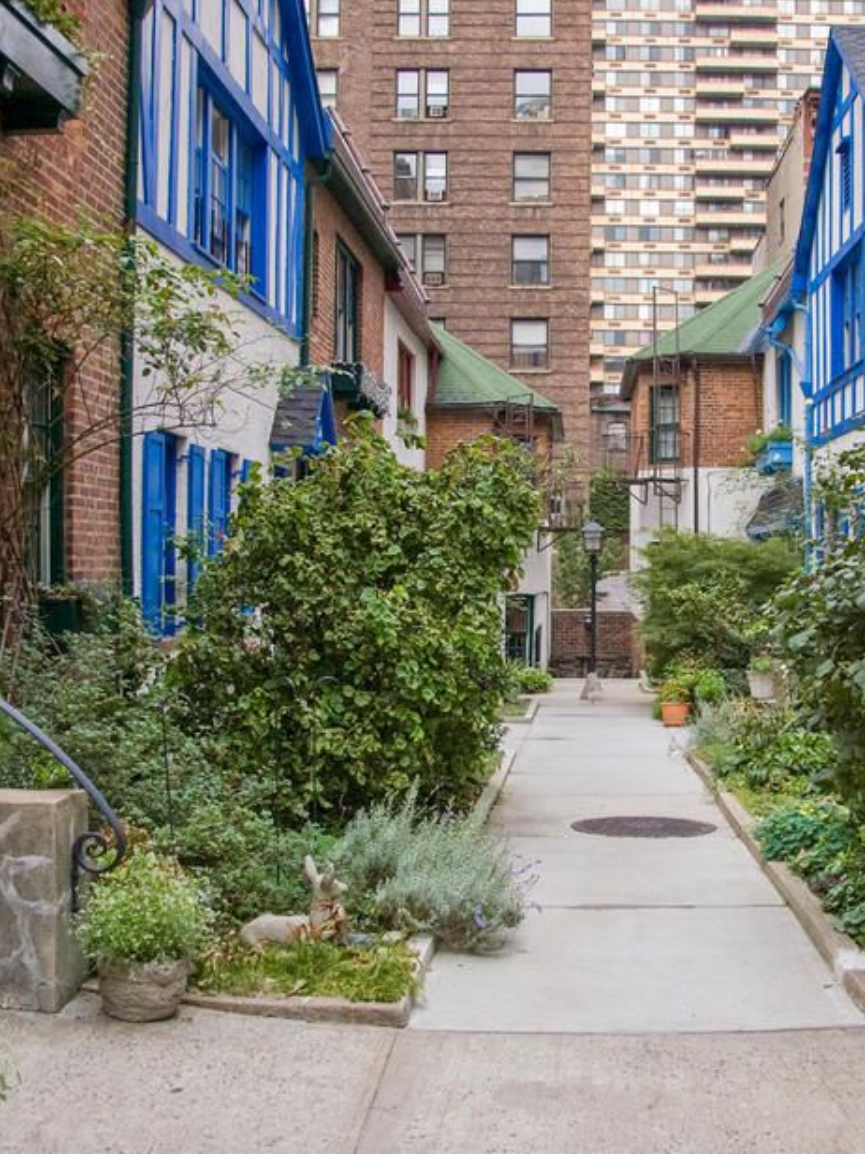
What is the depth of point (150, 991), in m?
5.613
